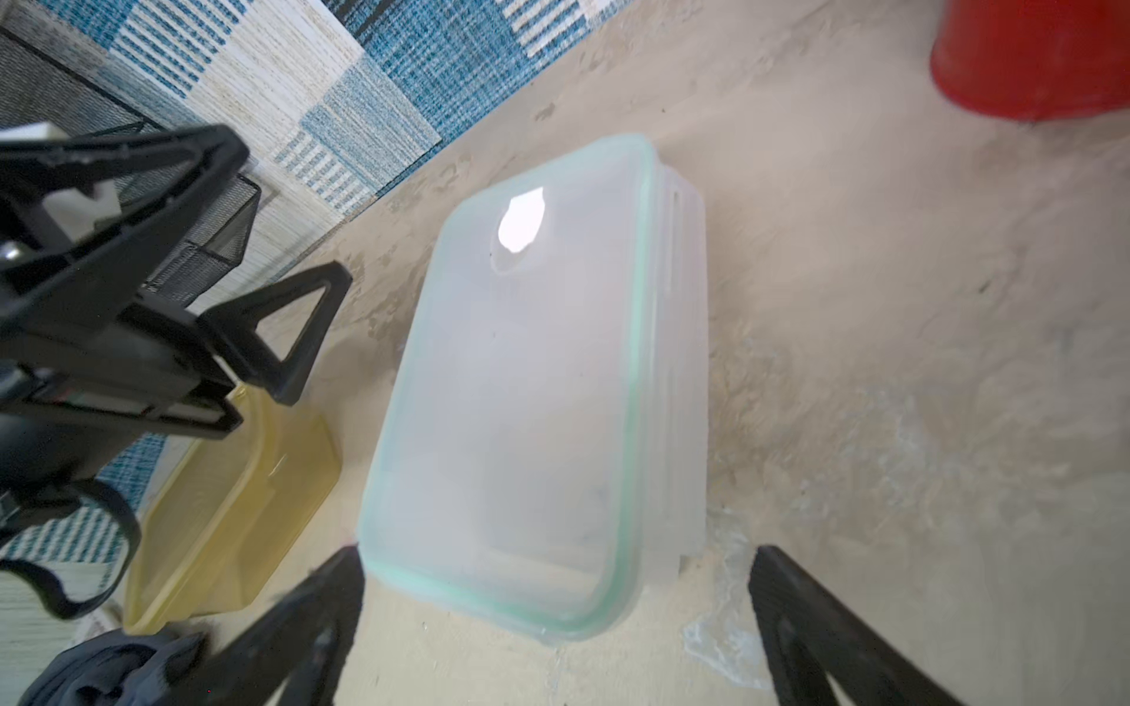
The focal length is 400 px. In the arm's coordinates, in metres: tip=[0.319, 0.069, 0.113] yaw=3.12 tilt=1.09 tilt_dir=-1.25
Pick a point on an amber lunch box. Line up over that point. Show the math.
Amber lunch box: pixel (245, 489)
Spot straight below the gripper: (615, 580)
Gap right in the image ≈ -0.282 m
Gap up in the image ≈ 0.054 m
Image right, in the arm's axes = (cos(yaw), sin(yaw)) = (cos(3.12), sin(3.12)) = (-1.000, 0.022)
Image up, in the arm's axes = (-sin(yaw), cos(yaw)) = (-0.022, -1.000)
Move = gap right × image right + gap up × image up = -0.282 × (-1.000, 0.022) + 0.054 × (-0.022, -1.000) = (0.281, -0.060) m
New position = tip + move = (0.319, 0.069) + (0.281, -0.060) = (0.600, 0.009) m
Length of the move = √(0.281² + (-0.060)²) = 0.287 m
Lined up before the move (within 0.02 m)? 0.287 ≥ 0.02, so no
